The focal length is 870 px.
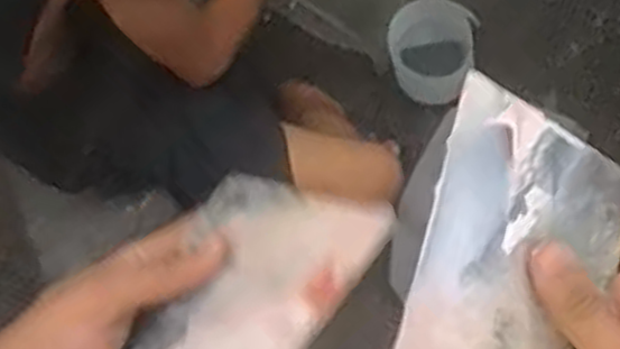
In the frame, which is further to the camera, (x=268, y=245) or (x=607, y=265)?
(x=268, y=245)

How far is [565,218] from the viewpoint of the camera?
1.207 ft

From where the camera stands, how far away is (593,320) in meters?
0.338

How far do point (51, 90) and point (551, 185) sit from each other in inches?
32.63

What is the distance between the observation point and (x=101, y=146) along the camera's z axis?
1.164 meters

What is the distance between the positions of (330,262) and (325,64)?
45.28 inches

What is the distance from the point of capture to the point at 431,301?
0.345 meters

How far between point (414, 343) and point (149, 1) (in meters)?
0.778

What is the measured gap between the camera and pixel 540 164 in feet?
1.191

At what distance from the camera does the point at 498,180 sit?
356 millimetres

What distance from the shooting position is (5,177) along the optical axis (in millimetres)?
1654

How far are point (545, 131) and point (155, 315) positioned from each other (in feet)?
0.660

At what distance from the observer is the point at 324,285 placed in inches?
15.51

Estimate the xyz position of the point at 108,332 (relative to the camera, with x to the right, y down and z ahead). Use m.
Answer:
(-0.092, 0.073, 0.411)

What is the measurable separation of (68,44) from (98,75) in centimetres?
6.0

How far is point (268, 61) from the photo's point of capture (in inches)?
59.54

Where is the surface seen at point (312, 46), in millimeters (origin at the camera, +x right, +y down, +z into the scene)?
(6, -216, 1508)

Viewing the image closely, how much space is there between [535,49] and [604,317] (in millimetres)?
1354

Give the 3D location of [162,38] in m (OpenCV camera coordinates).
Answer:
(-0.176, -0.163, 1.097)
